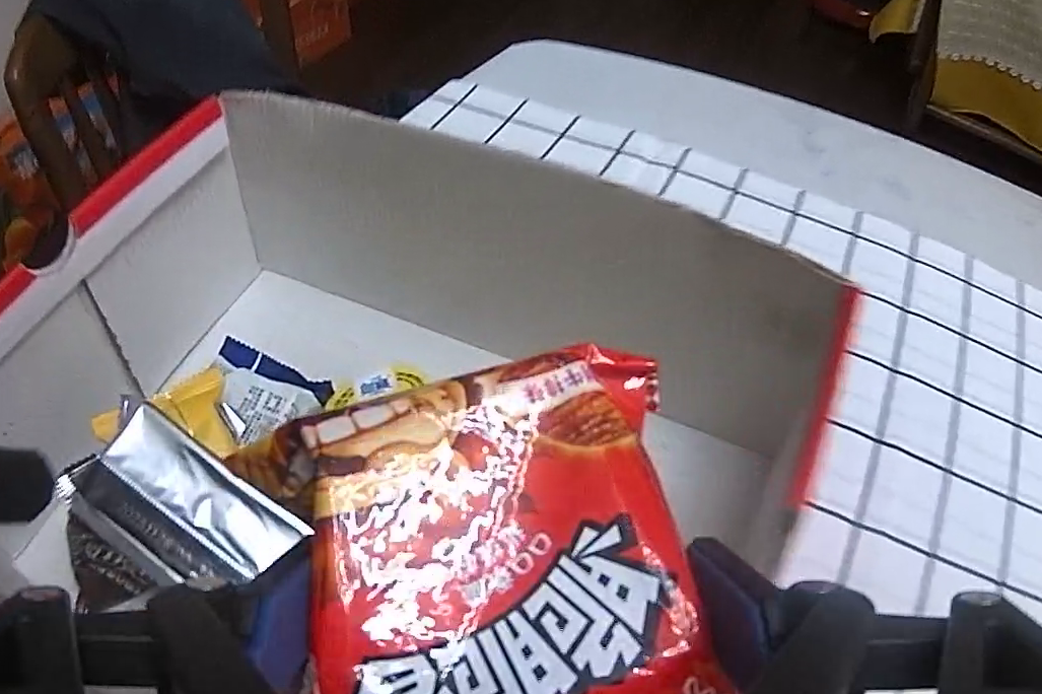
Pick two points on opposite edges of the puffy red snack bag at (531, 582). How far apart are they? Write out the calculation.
Real span ≈ 6.6 cm
Endpoints: (312, 636), (685, 545)
Apparent span = √((685 − 312)² + (636 − 545)²) = 384 px
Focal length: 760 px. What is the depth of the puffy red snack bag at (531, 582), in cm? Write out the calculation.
Distance from the camera = focal length × real span ÷ apparent span = 760 × 6.6 ÷ 384 = 13.1 cm
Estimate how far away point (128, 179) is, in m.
0.27
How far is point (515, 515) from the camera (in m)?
0.13
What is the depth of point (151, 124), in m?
0.71
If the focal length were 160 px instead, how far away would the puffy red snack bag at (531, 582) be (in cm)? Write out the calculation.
Distance from the camera = focal length × real span ÷ apparent span = 160 × 6.6 ÷ 384 = 2.8 cm
